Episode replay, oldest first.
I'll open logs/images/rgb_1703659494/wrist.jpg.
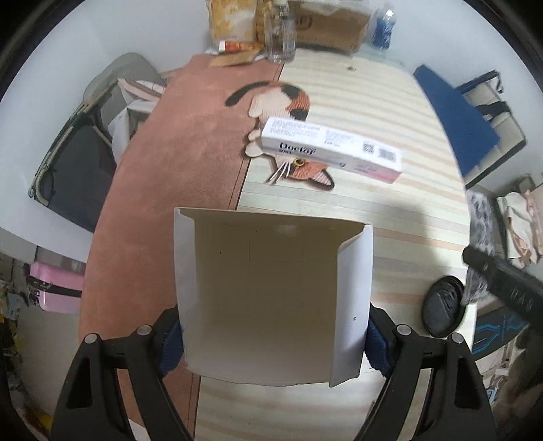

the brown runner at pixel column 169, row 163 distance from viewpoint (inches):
13
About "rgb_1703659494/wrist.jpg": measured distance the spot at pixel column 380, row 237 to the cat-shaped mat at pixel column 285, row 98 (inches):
13
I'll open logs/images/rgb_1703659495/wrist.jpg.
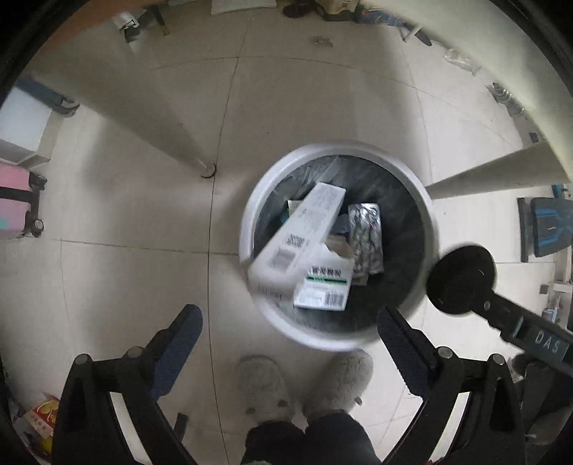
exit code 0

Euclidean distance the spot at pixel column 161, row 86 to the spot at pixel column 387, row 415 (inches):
55
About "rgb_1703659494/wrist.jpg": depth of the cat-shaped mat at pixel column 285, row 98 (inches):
15
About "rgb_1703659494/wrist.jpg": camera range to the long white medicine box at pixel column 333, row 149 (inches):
11
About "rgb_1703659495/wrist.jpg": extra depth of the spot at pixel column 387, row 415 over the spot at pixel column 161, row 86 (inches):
3
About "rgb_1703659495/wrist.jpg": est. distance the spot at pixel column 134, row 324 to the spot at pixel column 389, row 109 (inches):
40
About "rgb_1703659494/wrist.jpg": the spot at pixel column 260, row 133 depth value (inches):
13
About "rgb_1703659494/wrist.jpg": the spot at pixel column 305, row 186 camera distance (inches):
12
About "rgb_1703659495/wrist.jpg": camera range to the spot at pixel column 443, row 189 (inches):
16
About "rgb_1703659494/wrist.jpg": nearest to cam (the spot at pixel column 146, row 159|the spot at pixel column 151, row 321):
spot at pixel column 151, row 321
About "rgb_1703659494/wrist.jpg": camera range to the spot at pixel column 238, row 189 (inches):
12
